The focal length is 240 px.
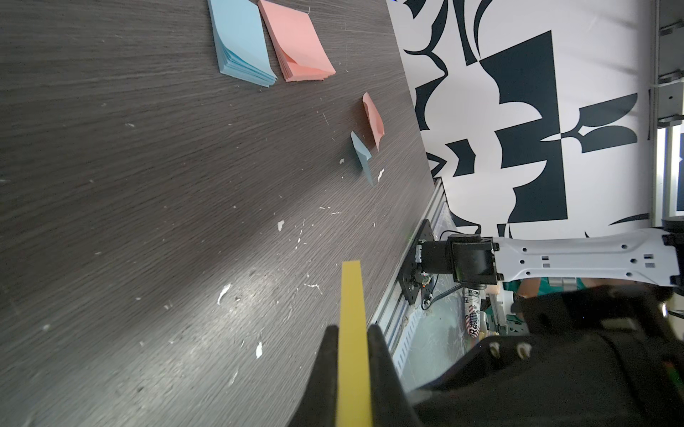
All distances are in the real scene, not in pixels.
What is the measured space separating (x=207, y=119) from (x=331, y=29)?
25.7 centimetres

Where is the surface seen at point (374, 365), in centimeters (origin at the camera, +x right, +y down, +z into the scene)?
(0.8, 4.5, 7.2)

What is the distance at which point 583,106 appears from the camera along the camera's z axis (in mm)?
525

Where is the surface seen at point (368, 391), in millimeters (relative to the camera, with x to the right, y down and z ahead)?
(5, 48, 65)

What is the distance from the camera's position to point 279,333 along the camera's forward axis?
224mm

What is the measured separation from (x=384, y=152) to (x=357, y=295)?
0.38 meters

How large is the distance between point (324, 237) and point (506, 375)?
0.726 feet

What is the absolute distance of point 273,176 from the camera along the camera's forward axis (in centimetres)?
23.9

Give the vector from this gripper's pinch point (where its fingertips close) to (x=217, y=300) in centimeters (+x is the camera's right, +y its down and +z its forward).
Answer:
(-10.0, 1.8, 8.8)

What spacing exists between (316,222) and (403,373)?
0.989 feet

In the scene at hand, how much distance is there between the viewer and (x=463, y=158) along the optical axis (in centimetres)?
68.9

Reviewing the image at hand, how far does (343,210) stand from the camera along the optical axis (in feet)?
1.07

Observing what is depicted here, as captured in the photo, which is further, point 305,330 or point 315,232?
point 315,232

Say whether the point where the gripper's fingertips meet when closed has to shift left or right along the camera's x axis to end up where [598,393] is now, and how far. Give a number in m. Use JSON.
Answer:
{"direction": "right", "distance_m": 0.080}

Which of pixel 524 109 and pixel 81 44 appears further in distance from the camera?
pixel 524 109

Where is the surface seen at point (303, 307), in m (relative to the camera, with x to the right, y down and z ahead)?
(-0.047, 0.101, 0.251)

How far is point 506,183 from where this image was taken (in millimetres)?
664

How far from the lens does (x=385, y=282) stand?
15.63 inches

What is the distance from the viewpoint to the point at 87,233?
132 mm

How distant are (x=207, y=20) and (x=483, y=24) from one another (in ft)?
1.97

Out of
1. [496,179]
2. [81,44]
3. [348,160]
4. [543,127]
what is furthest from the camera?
[496,179]

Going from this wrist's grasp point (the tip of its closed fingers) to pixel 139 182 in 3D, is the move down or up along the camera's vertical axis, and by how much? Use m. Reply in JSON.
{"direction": "up", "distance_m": 0.064}

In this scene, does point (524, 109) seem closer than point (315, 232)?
No

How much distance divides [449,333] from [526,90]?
0.59m

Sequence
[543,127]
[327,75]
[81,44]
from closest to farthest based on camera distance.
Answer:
[81,44], [327,75], [543,127]

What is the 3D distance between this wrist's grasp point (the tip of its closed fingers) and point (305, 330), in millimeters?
175

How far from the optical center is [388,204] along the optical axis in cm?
44.0
